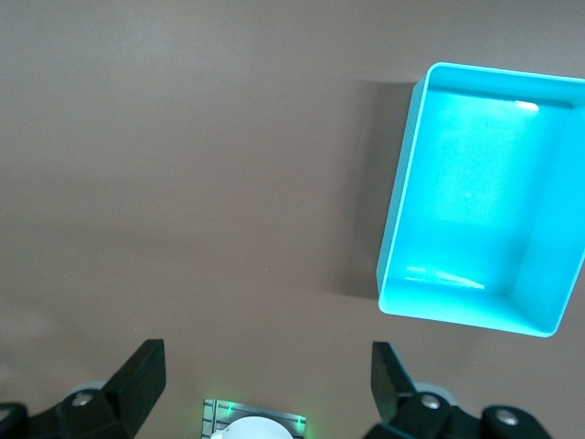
Query: Guess how far the surface at [191, 416] is from the lens. [inches] Digits only.
Result: 27.1
Query: depth from camera for the surface at [487, 66]
[inches] Digits only.
Result: 19.1
Query: Less than 16 inches between the lens and the surface at [425, 341]? (yes/no)
Result: no
Query: Distance from camera: which is greater, the surface at [446, 219] or the surface at [107, 332]?
Result: surface at [107, 332]
Query: I'd like the distance from the camera to the surface at [137, 68]. [inches] Digits only.
Result: 20.6
Query: Where along the depth axis is the surface at [316, 220], counting from the camera, in inches? Digits only.
Result: 22.1
Query: Not the pixel distance, the real one: how far is the surface at [316, 220] from the surface at [191, 416], in inches? Digits only.
Result: 18.4
